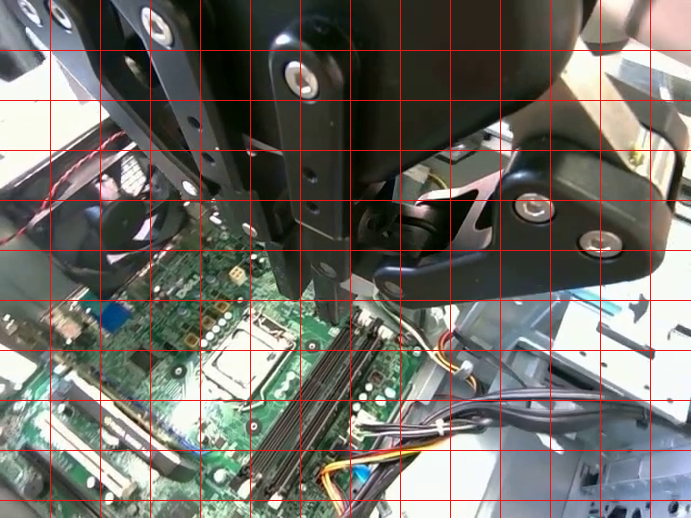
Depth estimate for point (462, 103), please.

6.3 cm from the camera.

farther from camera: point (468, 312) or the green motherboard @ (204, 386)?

The green motherboard @ (204, 386) is more distant.

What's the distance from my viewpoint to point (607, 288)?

I'd estimate 21.0 cm.

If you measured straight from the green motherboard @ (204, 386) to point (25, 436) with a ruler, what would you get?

The distance is about 12.7 cm.

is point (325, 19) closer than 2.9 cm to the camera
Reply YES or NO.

NO.

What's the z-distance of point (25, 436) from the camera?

The depth is 30.4 cm.

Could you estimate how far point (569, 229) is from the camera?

It's 7.1 cm away.

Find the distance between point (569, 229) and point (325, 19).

Just about 5.1 cm.

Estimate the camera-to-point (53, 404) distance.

Somewhere near 31.3 cm.

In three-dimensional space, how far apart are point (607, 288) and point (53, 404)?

Roughly 37.3 cm.

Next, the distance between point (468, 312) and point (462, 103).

Best guess: 22.5 cm.

